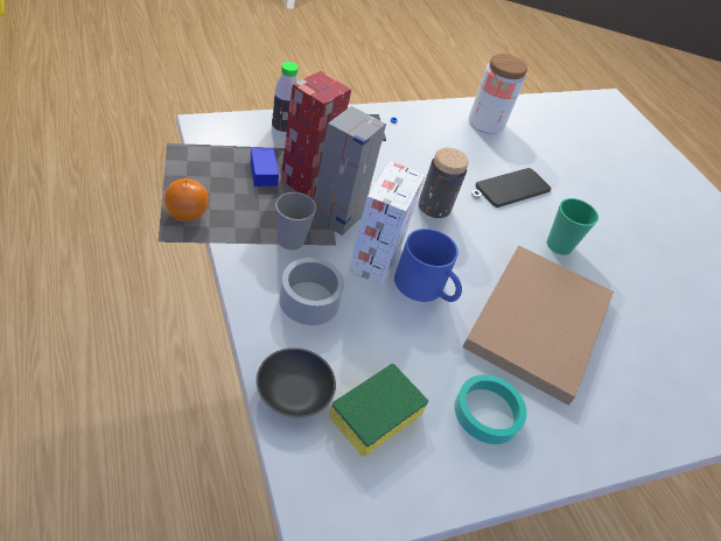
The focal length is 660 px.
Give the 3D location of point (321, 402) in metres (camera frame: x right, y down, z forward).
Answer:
(-0.054, 0.179, 0.895)

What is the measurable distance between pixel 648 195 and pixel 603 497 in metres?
0.756

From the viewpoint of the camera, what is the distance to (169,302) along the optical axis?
178.5cm

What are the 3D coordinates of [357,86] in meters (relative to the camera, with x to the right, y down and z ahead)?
(-0.012, -0.753, 2.662)

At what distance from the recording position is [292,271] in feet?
3.283

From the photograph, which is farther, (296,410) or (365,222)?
(365,222)

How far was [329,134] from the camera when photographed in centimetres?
101.0

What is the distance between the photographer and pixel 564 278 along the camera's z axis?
3.696 feet

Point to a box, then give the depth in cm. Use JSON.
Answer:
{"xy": [540, 324], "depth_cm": 104.7}

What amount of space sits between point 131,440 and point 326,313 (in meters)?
0.788

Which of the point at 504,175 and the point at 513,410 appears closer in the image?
the point at 513,410

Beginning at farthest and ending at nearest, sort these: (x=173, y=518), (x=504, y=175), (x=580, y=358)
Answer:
(x=173, y=518) > (x=504, y=175) > (x=580, y=358)

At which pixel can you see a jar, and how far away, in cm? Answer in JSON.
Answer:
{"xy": [442, 182], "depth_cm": 113.7}

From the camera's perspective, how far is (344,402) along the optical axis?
0.876m

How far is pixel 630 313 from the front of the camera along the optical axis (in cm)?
113.5

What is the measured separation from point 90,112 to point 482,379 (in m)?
1.868

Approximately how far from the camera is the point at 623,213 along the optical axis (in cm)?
131.2

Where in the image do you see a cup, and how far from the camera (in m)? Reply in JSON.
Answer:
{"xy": [568, 230], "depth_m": 1.149}

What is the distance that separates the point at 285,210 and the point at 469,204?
0.371m

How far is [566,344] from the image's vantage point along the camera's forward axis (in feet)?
3.380
